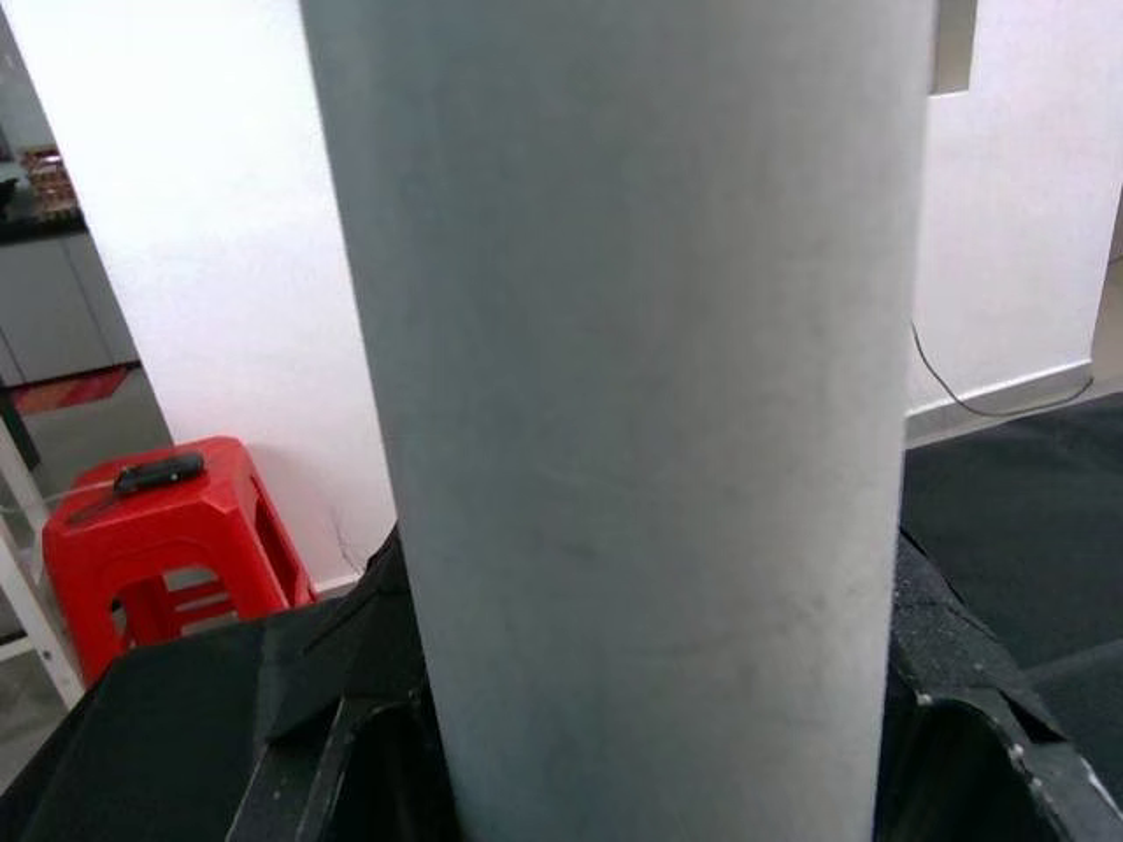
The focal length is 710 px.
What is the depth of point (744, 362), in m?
0.05
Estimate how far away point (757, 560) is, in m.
0.05
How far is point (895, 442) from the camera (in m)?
0.05
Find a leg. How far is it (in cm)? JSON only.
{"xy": [651, 439], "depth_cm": 4.7}
